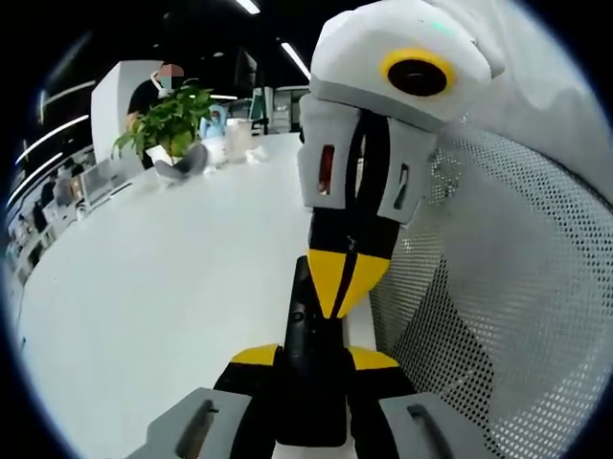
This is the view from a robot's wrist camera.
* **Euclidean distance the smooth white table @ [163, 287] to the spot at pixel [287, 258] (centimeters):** 14.1
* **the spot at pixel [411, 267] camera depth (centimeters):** 18.2
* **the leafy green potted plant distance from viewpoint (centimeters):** 38.0
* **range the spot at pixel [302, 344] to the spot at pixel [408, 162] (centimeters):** 11.6
